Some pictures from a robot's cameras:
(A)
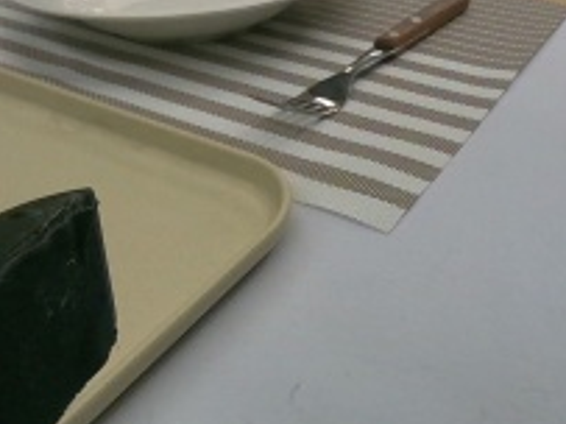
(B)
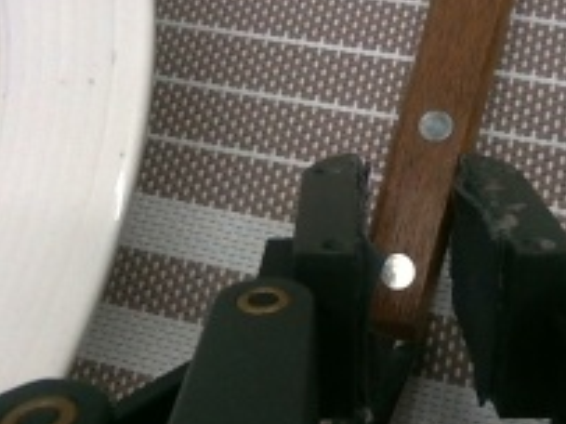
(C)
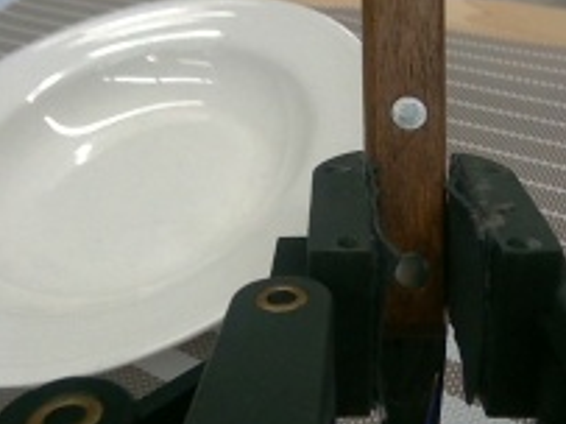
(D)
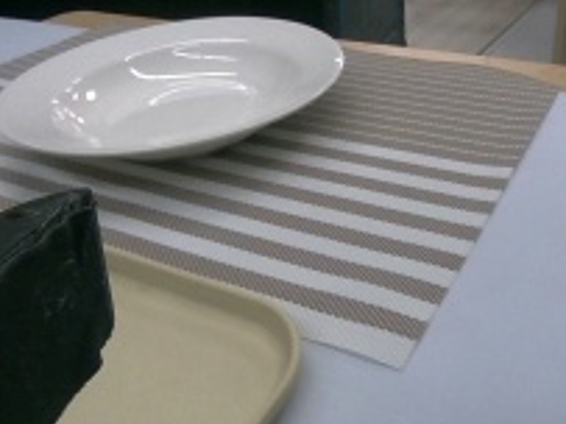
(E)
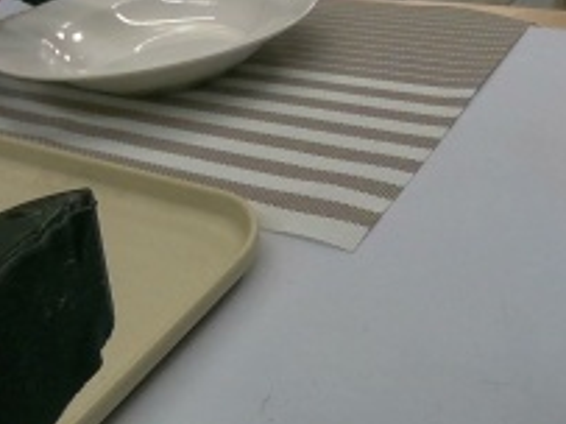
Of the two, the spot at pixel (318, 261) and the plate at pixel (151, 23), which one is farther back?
plate at pixel (151, 23)

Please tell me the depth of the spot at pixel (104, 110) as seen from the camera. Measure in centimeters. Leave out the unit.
38.2

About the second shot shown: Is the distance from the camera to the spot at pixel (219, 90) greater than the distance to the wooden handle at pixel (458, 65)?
yes

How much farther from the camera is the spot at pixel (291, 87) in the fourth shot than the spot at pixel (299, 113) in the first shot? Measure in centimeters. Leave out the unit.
9.8

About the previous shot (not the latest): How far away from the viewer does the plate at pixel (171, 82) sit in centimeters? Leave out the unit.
44.9

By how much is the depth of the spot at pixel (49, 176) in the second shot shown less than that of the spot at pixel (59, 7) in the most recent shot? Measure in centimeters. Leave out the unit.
36.3

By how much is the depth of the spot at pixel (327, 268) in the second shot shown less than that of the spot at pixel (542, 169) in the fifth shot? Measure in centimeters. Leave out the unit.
18.7

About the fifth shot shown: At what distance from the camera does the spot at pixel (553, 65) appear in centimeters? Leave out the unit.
34.6

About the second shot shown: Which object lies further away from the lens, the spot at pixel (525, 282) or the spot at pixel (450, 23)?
spot at pixel (450, 23)

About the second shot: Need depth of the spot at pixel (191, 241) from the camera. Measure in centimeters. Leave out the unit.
12.4

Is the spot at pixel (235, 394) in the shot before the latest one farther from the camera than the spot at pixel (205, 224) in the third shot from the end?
no

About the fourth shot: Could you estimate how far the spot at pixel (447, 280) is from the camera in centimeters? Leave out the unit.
25.1

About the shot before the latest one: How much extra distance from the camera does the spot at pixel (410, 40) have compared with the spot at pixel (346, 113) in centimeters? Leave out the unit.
216.9

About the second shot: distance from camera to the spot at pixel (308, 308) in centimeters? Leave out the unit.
7.0

